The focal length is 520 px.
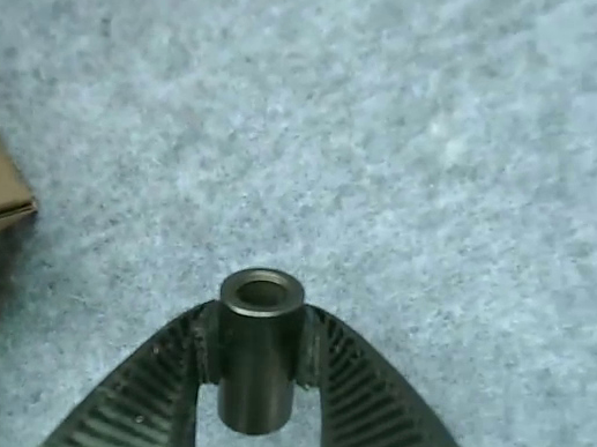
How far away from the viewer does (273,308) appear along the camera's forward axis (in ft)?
0.358

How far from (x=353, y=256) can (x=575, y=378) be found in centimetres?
6.8

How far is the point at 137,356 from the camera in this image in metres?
0.100

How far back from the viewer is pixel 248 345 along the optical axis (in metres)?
0.110

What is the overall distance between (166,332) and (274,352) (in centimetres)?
2.3

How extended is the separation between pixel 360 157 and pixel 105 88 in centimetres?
7.3

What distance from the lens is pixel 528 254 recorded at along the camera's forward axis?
13.7 cm

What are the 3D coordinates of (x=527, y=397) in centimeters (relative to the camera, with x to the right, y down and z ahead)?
(6.3, 4.8, 14.5)

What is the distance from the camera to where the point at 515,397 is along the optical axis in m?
0.145

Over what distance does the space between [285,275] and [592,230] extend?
8.0cm

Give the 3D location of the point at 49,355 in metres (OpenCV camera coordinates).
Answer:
(-0.078, 0.041, 0.163)

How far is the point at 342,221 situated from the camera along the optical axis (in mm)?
142

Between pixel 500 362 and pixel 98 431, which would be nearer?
pixel 98 431

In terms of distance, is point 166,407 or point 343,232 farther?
point 343,232

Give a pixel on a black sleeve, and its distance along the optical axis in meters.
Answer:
[256,393], 0.115 meters

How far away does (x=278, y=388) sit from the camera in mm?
117

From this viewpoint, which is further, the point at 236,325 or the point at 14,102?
the point at 14,102

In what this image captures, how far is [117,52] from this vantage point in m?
0.141
